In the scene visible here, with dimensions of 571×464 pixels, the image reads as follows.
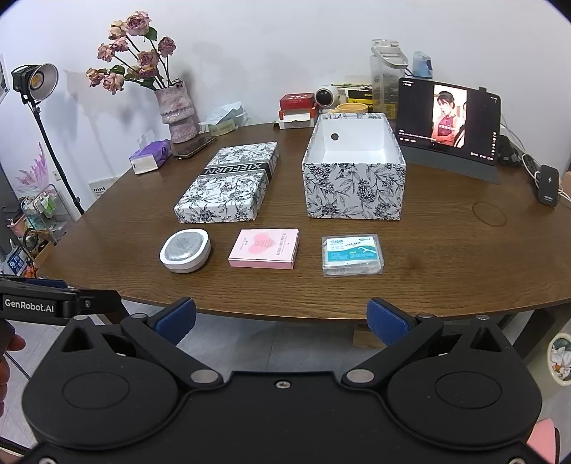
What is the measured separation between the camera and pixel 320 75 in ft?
2.545

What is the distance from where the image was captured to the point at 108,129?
1048mm

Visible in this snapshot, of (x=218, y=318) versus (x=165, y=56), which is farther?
(x=218, y=318)

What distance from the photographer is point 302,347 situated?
0.980 m

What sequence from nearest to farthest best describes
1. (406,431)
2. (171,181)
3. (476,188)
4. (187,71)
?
(406,431), (476,188), (171,181), (187,71)

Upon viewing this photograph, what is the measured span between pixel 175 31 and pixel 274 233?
90.2 centimetres

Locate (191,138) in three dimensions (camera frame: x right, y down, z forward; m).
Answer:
(-0.342, -0.360, 0.929)

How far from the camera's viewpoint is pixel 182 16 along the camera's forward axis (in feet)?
2.217

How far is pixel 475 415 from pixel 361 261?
0.963 ft

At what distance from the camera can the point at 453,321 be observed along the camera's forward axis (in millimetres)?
263

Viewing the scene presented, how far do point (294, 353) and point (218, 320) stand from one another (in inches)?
14.83

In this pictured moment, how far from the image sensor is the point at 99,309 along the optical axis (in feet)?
0.479

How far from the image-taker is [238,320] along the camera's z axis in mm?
1116

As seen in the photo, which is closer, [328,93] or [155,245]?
[155,245]

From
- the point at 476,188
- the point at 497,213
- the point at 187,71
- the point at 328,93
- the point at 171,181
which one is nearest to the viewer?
the point at 497,213

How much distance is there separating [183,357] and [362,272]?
295 millimetres

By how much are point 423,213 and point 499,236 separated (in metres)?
0.145

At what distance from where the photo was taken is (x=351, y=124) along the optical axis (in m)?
0.565

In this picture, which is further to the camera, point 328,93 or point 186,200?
point 328,93

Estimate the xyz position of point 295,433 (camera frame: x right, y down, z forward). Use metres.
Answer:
(0.003, 0.037, 0.039)

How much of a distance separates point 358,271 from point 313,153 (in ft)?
0.825

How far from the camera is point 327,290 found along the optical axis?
0.325m

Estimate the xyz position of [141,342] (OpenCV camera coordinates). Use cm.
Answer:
(-4.1, 3.2, 6.6)
